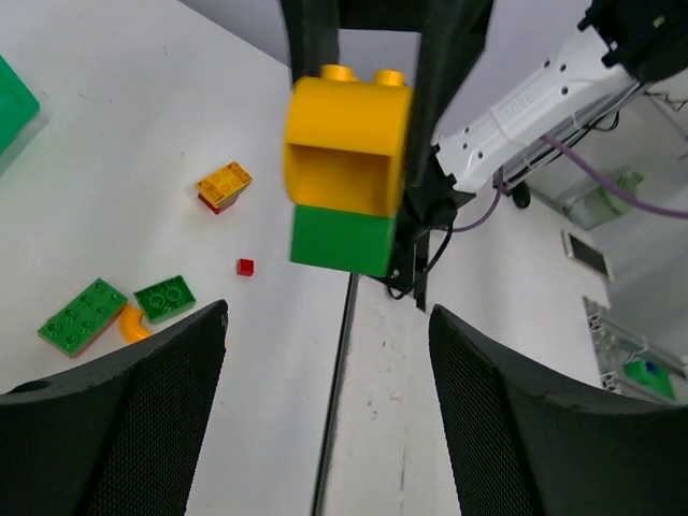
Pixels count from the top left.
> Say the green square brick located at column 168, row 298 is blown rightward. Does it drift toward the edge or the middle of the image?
the middle
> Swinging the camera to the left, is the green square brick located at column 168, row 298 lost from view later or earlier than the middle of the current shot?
later
